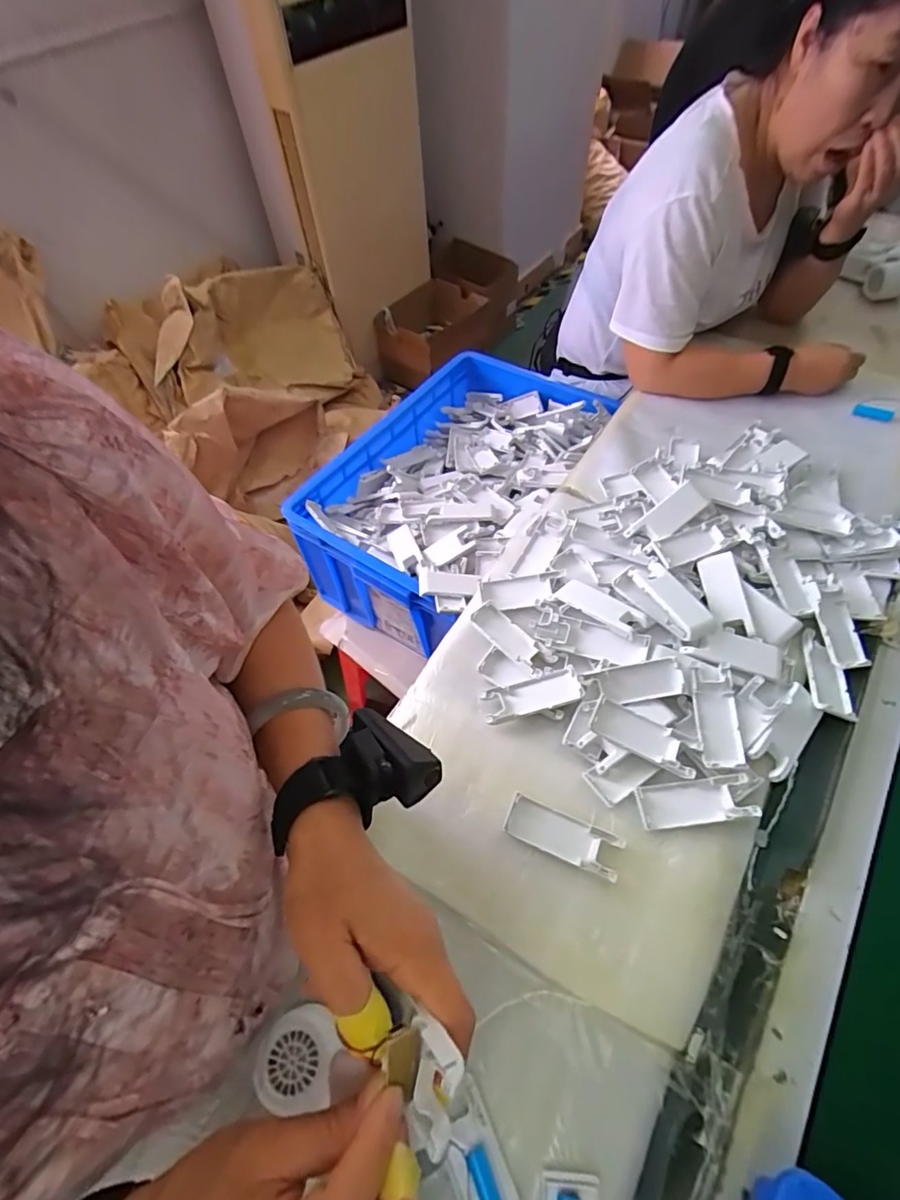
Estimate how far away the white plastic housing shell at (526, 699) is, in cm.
55.3
